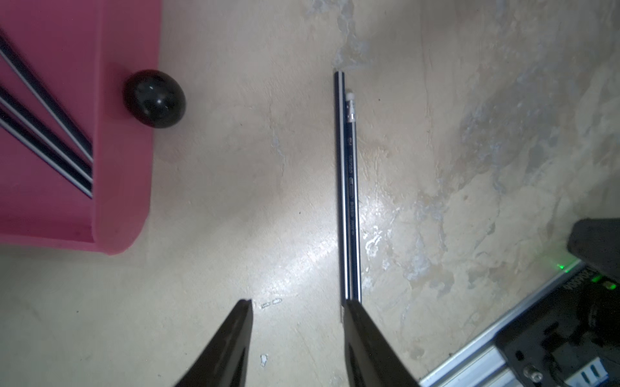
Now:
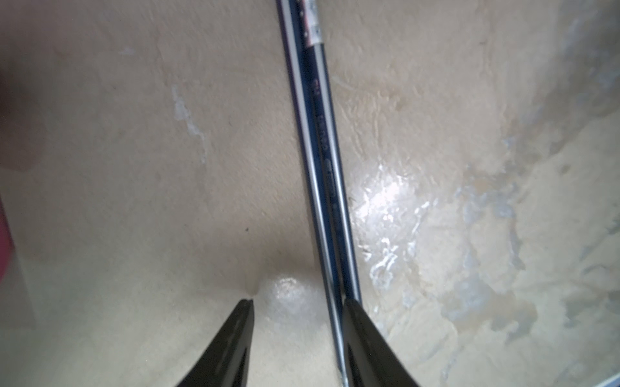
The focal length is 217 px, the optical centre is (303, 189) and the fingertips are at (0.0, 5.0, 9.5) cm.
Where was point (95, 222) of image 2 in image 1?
[208, 198]
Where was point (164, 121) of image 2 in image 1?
[264, 146]
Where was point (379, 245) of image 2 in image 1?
[372, 229]
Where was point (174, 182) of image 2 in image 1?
[263, 180]
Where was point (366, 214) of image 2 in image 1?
[366, 210]
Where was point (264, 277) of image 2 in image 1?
[305, 243]
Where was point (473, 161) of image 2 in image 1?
[422, 188]
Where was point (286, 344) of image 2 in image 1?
[311, 290]
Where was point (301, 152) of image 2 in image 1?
[337, 172]
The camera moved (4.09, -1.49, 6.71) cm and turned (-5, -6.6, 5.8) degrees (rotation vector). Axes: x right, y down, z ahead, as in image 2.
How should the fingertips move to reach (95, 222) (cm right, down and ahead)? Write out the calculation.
In image 1: (208, 198)
Lens distortion: small
With the camera's turn undone = (208, 198) rotated by (5, 6.6, -5.8) degrees = (237, 187)
Parallax in x = 237 − 95 = 142 px
Pixels from centre = 237 − 303 = -66 px
Depth = (focal length × move right − pixels from centre × move ahead) / parallax = (217 × 4.09 − (-66) × 6.71) / 142 = (887.53 − (-442.86)) / 142 = 1330.39 / 142 = 9.4 cm
Right of the camera = (x − centre x) × depth / focal length = (95 − 303) × 9.4 / 217 = -9.0 cm
Down from the camera = (y − centre y) × depth / focal length = (222 − 189) × 9.4 / 217 = 1.4 cm
From the fingertips = (right, down, depth) − fingertips = (-9.0, 1.4, 9.4) − (0.0, 5.0, 9.5) = (-9.0, -3.6, -0.1) cm
Between the fingers? no
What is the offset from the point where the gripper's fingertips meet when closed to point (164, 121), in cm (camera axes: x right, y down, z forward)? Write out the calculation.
In image 1: (264, 146)
Lens distortion: small
With the camera's turn undone = (264, 146) rotated by (5, 6.6, -5.8) degrees = (284, 130)
Parallax in x = 284 − 164 = 120 px
Pixels from centre = 284 − 303 = -19 px
Depth = (focal length × move right − pixels from centre × move ahead) / parallax = (217 × 4.09 − (-19) × 6.71) / 120 = (887.53 − (-127.49)) / 120 = 1015.02 / 120 = 8.5 cm
Right of the camera ≈ -5.4 cm
Down from the camera ≈ -2.5 cm
From the fingertips = (right, down, depth) − fingertips = (-5.4, -2.5, 8.5) − (0.0, 5.0, 9.5) = (-5.4, -7.5, -1.0) cm
Between the fingers? no
